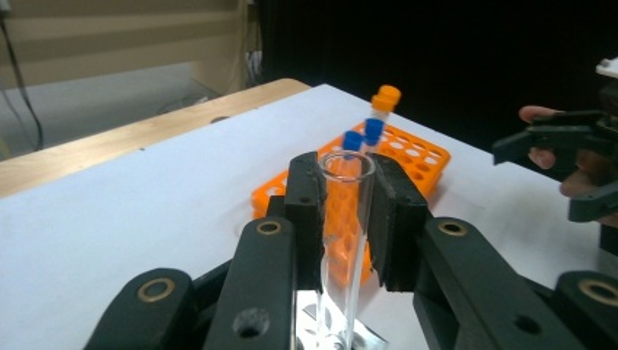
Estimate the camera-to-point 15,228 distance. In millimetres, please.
~287 mm
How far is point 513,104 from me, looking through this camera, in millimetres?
~964 mm
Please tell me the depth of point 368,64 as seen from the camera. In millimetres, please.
~1273 mm
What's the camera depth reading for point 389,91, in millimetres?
~321 mm
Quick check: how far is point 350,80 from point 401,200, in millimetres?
~1353 mm
